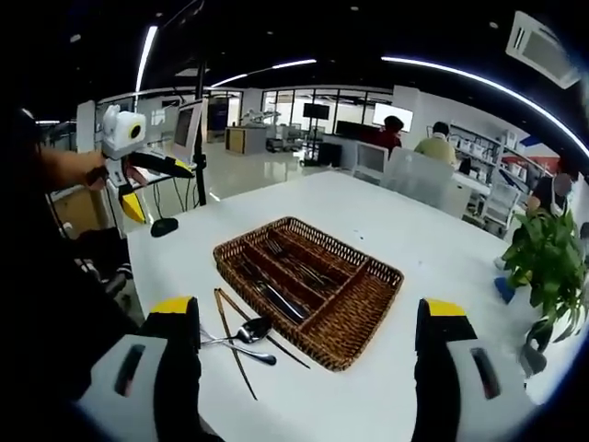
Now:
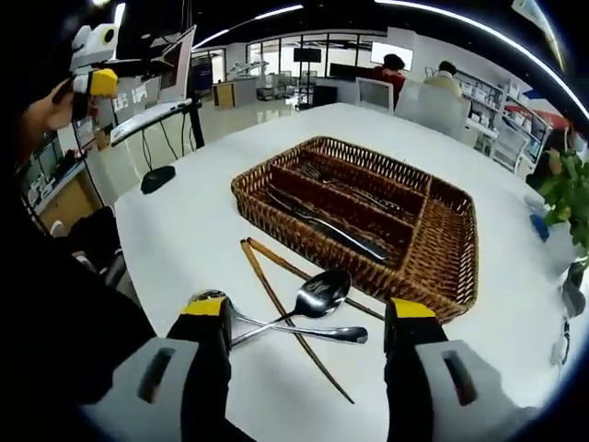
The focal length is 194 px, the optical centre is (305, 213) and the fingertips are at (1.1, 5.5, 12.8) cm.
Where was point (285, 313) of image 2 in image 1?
[230, 336]
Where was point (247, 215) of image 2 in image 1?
[221, 273]
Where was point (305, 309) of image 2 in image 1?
[242, 337]
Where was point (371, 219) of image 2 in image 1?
[301, 290]
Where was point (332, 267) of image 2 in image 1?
[264, 316]
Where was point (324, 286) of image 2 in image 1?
[256, 326]
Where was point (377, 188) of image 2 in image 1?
[318, 265]
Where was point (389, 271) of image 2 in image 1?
[292, 324]
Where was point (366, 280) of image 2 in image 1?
[281, 327]
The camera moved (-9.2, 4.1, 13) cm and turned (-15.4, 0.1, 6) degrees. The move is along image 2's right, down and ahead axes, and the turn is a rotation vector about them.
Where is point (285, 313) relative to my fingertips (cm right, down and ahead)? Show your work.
In image 1: (230, 336)
Lens distortion: too large to triangulate
Estimated depth ≈ 19.4 cm
Right of the camera ≈ -2.2 cm
Down from the camera ≈ 11.0 cm
Offset = (right, down, depth) − fingertips = (-2.2, 11.0, 19.4) − (1.1, 5.5, 12.8) = (-3.3, 5.5, 6.6) cm
If I closed now, would that point be between the fingertips? no
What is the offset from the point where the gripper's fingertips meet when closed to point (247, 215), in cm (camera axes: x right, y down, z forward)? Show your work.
In image 1: (221, 273)
Lens distortion: too large to triangulate
Estimated depth ≈ 28.9 cm
Right of the camera ≈ -9.0 cm
Down from the camera ≈ 0.3 cm
Offset = (right, down, depth) − fingertips = (-9.0, 0.3, 28.9) − (1.1, 5.5, 12.8) = (-10.1, -5.2, 16.1) cm
If I closed now, would that point be between the fingertips? no
